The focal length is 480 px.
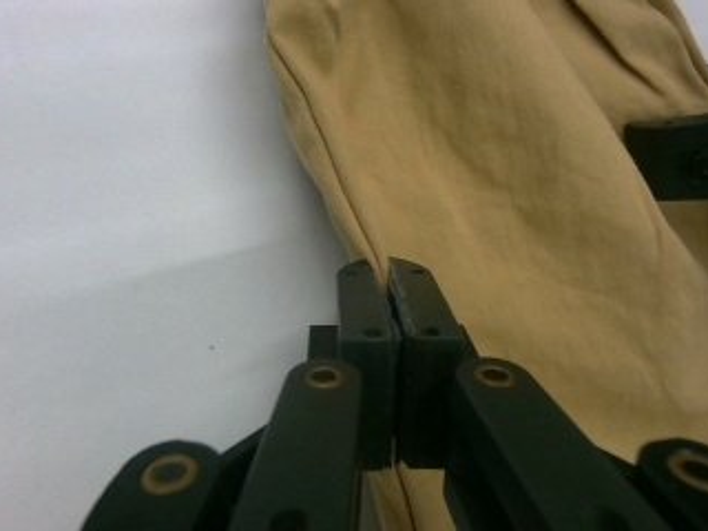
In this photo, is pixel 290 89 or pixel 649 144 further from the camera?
pixel 649 144

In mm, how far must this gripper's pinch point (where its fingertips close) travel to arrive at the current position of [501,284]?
29

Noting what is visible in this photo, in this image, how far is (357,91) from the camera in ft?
0.380

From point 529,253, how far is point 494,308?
0.66 inches

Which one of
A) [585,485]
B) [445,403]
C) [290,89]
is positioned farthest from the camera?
[290,89]

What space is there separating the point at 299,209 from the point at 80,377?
0.067m

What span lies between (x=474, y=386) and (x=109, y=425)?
78mm

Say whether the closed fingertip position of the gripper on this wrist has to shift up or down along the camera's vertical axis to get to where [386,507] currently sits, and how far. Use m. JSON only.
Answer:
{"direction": "down", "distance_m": 0.038}

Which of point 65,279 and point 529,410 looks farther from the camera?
point 65,279

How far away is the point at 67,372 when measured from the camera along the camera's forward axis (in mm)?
100

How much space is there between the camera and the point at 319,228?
0.437ft

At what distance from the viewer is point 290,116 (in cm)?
10.2

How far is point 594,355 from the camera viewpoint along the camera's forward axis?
11.4 cm

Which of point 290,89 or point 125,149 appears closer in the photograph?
point 290,89

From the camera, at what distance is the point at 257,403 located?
0.113 meters

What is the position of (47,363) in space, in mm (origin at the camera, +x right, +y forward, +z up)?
(-65, 100, -21)

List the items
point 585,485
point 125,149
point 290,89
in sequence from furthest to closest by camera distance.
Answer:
point 125,149
point 290,89
point 585,485

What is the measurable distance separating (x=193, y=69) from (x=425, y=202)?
7.7 cm

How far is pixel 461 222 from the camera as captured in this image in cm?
11.7

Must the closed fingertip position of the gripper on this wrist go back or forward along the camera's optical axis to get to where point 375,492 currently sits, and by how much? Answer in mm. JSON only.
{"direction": "back", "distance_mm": 22}

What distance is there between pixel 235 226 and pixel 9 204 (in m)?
0.051

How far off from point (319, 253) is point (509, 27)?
70 millimetres

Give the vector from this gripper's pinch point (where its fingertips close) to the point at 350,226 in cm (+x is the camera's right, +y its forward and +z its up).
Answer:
(-0.7, -1.5, 1.6)

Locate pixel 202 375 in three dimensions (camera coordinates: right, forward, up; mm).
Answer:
(-35, 110, -25)

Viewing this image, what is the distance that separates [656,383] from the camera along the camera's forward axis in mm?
115

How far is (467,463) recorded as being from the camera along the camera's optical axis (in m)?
0.068

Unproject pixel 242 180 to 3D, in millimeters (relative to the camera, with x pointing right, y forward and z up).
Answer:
(-30, 129, 23)
